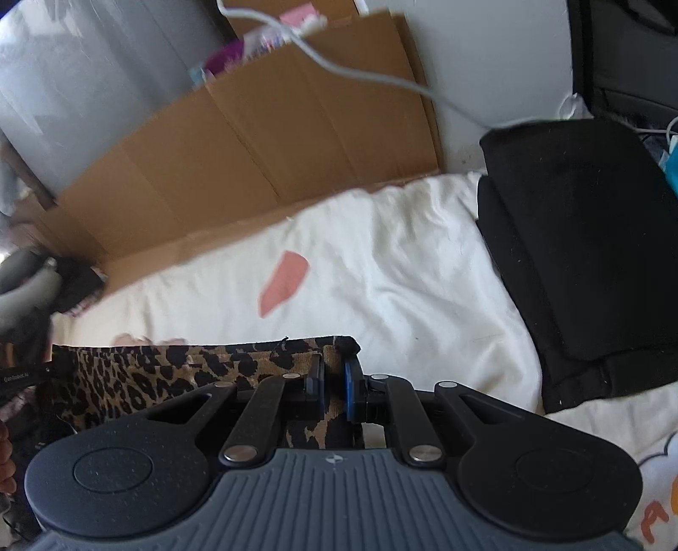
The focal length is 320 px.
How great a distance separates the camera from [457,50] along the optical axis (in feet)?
0.802

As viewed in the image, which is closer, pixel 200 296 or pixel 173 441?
pixel 173 441

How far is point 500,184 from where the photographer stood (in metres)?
0.265

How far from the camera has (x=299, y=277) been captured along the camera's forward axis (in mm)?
335

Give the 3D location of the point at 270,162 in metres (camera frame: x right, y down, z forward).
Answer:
(-0.089, -0.168, 0.381)

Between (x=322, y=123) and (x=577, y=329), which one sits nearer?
(x=577, y=329)

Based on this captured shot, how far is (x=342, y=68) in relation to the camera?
0.809ft

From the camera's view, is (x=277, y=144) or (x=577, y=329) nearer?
(x=577, y=329)

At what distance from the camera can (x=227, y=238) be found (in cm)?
45.9

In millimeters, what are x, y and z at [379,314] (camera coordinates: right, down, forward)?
(35, 21, 274)

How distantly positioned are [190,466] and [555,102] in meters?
0.450

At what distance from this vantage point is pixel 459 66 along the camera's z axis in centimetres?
25.9

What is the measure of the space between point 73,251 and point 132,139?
1.537 ft

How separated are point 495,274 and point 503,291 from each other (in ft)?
0.057

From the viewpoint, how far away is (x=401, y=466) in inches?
2.11

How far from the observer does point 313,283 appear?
12.70 inches

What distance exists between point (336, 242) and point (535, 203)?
0.206 meters

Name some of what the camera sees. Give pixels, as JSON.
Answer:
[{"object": "white cable", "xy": [382, 76]}, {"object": "garment", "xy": [178, 373]}]
